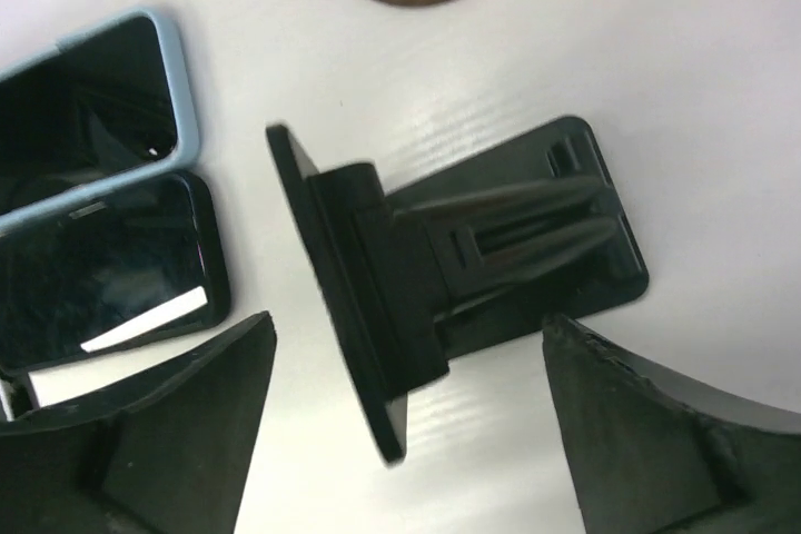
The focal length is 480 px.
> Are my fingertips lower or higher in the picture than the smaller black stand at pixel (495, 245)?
lower
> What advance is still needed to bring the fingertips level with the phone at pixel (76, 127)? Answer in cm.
11.6
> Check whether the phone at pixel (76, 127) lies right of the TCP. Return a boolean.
false
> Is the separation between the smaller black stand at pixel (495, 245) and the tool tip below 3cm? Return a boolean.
false
